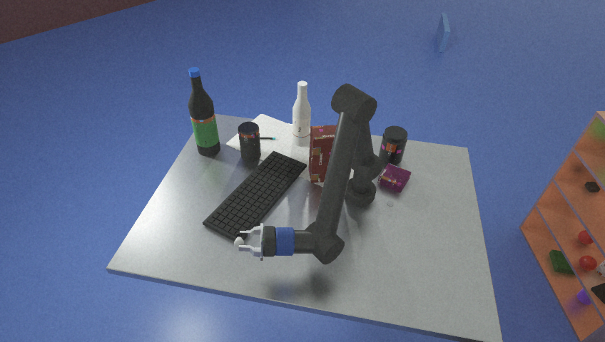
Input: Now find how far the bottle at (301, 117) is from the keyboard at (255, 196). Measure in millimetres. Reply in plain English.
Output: 303 mm or so.
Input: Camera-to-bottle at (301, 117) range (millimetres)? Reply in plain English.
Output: Somewhere near 1239 mm.
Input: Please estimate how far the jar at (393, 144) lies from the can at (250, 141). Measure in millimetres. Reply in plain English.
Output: Best guess: 450 mm.
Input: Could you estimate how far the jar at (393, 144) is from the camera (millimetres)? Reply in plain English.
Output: I'd estimate 1205 mm.
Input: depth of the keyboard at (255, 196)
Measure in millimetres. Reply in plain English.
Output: Approximately 1132 mm.
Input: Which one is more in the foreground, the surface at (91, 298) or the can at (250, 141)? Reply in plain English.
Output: The can at (250, 141) is the nearer one.
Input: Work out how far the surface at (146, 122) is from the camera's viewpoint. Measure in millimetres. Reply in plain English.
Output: The camera is 2692 mm from the surface at (146, 122).
